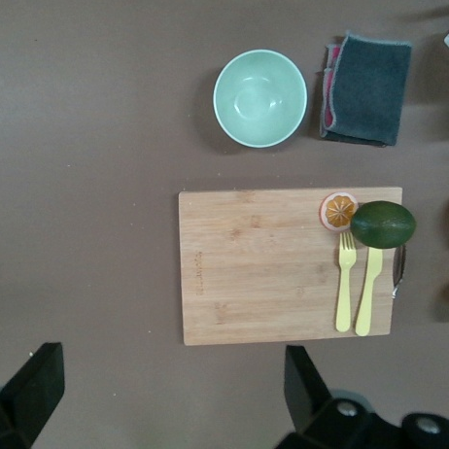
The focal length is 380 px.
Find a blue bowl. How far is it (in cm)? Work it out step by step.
Pixel: (259, 93)
Opposite edges: (259, 50), (259, 147)
Apparent size = 147 - 50 = 97 px
Real size ≈ 12.1 cm
Depth = focal length * real size / apparent size = 380 * 12.1 / 97 = 47.4 cm
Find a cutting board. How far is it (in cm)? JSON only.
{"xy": [259, 255], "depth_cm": 55.7}
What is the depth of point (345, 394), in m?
0.63
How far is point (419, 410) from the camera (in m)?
0.64
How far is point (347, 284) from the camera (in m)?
0.57
